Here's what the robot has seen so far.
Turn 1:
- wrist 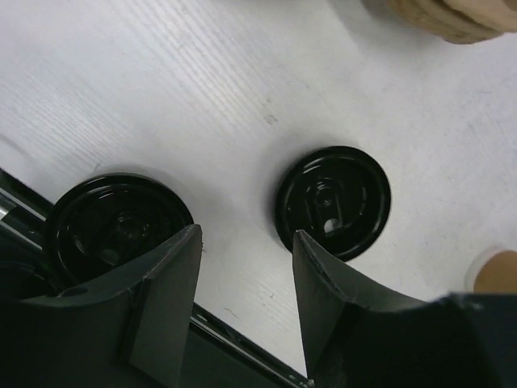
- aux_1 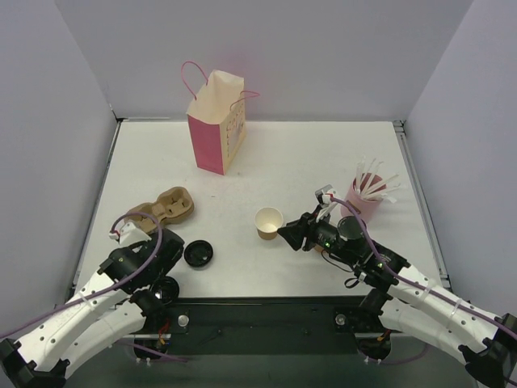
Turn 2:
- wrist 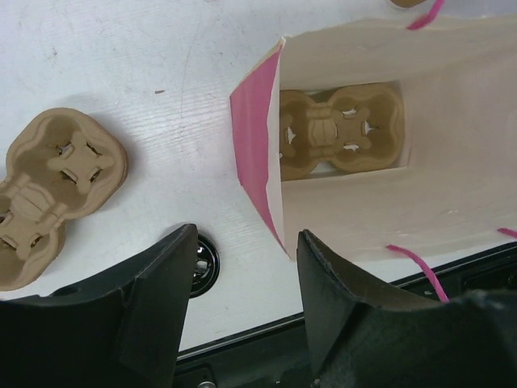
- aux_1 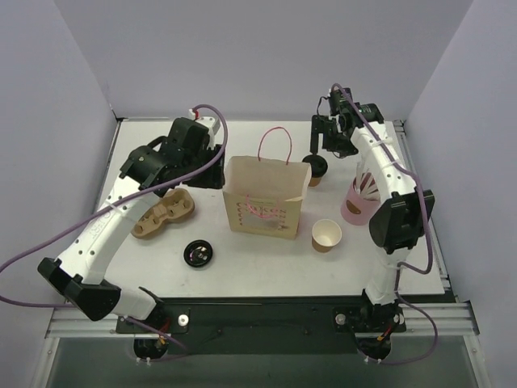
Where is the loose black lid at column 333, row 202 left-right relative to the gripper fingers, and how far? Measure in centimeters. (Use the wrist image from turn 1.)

6.3 centimetres right, more or less.

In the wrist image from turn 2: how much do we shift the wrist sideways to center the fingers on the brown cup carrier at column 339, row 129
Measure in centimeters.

Approximately 11.1 centimetres right.

